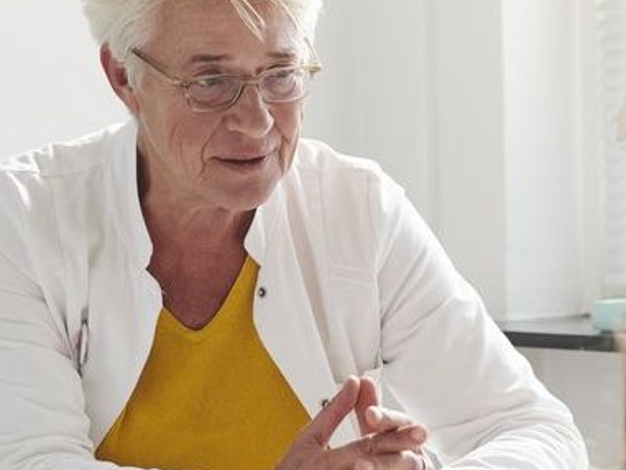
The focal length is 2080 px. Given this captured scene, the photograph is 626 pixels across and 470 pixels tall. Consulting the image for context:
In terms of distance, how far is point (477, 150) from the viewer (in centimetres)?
383

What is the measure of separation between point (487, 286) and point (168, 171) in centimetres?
144

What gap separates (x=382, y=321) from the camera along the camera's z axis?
2.54 m

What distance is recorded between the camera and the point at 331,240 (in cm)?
252

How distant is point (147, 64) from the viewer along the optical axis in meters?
2.44

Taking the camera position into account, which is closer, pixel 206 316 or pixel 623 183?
pixel 206 316

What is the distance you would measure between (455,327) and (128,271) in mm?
400

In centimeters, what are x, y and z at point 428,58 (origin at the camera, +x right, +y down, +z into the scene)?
(22, -33, 389)

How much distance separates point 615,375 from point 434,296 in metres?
1.19

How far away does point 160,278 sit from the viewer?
2.50 meters

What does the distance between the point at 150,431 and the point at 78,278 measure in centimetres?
20

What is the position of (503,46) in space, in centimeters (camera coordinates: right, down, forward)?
(35, -34, 377)

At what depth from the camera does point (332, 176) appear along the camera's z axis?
8.46 feet

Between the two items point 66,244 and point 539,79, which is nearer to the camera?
point 66,244

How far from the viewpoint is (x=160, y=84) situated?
243 cm

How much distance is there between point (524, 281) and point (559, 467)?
60.4 inches

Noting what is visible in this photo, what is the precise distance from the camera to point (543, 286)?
386 centimetres

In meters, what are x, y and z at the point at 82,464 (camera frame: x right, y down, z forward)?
(-0.24, 0.24, 2.21)

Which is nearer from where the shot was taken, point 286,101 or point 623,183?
point 286,101

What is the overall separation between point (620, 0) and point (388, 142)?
0.51 metres

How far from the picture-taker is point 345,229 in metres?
2.53
